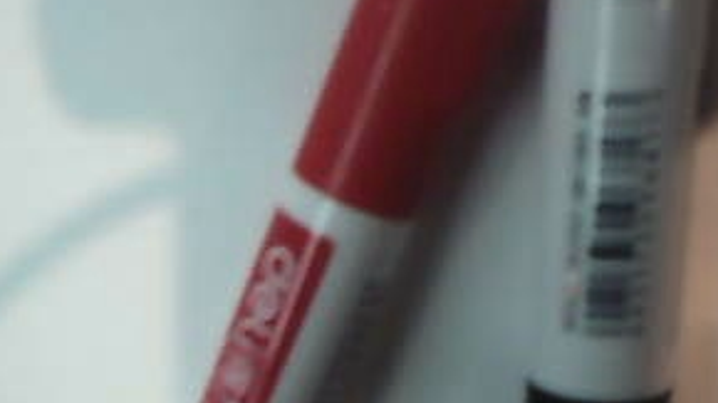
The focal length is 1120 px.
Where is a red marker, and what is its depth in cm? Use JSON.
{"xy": [290, 354], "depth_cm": 12.1}
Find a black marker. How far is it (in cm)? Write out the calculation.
Pixel: (600, 228)
Opposite edges: (545, 197), (681, 205)
Size in the image = √((681 − 545)² + (205 − 197)²) = 136 px
True size ≈ 1.3 cm
Distance = focal length × true size ÷ size in the image = 1120 × 1.3 ÷ 136 = 10.7 cm
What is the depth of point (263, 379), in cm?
12.3
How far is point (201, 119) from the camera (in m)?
0.13
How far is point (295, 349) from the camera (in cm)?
12.1
